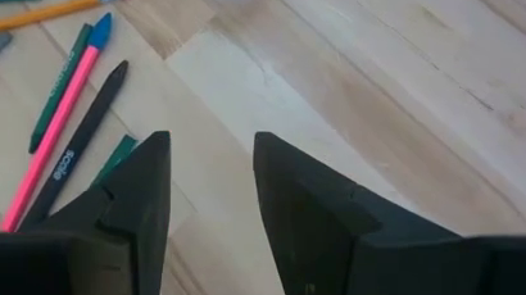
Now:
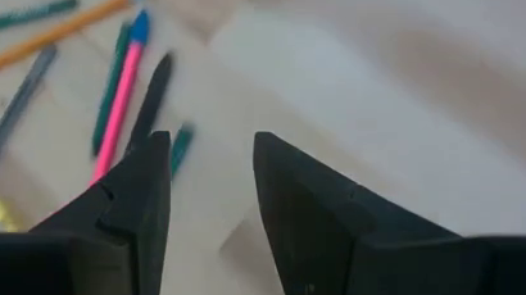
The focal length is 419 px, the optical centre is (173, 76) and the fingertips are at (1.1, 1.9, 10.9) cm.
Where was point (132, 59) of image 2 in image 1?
[88, 61]
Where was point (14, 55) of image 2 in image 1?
out of view
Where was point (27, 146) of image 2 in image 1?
out of view
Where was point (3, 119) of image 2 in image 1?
out of view
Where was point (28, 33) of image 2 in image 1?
out of view
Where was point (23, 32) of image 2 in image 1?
out of view
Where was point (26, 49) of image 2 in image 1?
out of view
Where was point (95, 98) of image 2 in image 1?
[45, 91]
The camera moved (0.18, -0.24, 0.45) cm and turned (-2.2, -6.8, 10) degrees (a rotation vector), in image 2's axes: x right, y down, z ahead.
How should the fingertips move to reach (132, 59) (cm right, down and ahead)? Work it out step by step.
In image 1: (88, 61)
Lens distortion: small
Without the rotation = (88, 61) rotated by (2.2, 6.8, -10) degrees = (136, 56)
Parallax in x = 136 - 132 = 4 px, too small to triangulate
Depth ≈ 26.4 cm
Right of the camera = (x - centre x) × depth / focal length = (132 - 173) × 26.4 / 419 = -2.6 cm
Down from the camera = (y - centre y) × depth / focal length = (59 - 76) × 26.4 / 419 = -1.1 cm
From the fingertips = (right, down, depth) - fingertips = (-2.6, -1.1, 26.4) - (1.1, 1.9, 10.9) = (-3.7, -3.0, 15.5) cm
Would closing now pinch that exact spot? no
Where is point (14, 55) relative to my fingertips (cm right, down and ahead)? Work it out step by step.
In image 1: out of view, so can't triangulate
Depth ≈ 30.0 cm
Right of the camera = (x - centre x) × depth / focal length = (14 - 173) × 30.0 / 419 = -11.4 cm
Down from the camera = (y - centre y) × depth / focal length = (55 - 76) × 30.0 / 419 = -1.5 cm
From the fingertips = (right, down, depth) - fingertips = (-11.4, -1.5, 30.0) - (1.1, 1.9, 10.9) = (-12.5, -3.4, 19.1) cm
Would closing now pinch that exact spot? no
